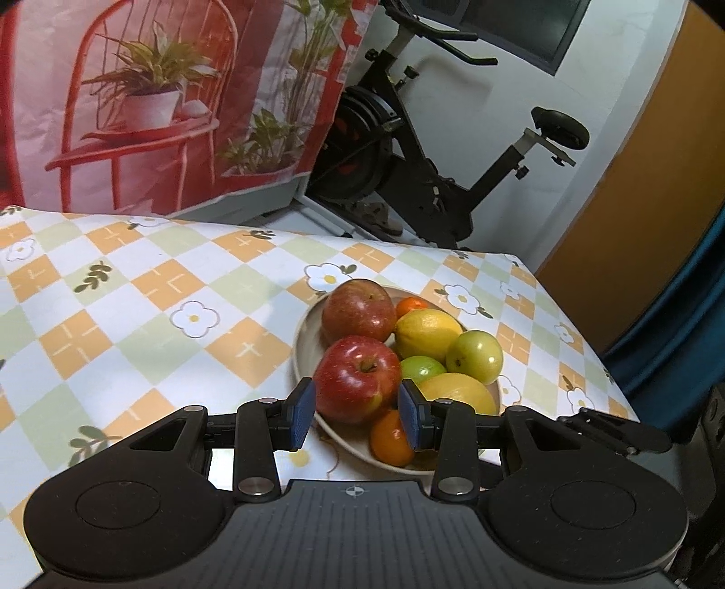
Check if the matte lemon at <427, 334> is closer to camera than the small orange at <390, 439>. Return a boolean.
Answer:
False
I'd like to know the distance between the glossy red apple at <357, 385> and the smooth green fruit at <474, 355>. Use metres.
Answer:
The distance is about 0.093 metres.
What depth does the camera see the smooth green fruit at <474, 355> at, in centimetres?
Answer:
The depth is 24.0 centimetres.
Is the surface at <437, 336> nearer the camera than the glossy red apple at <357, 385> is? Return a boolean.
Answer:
False
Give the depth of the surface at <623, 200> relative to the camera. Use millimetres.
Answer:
The surface at <623, 200> sits about 593 millimetres away.
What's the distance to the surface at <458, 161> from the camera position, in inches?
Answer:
50.6 inches from the camera.
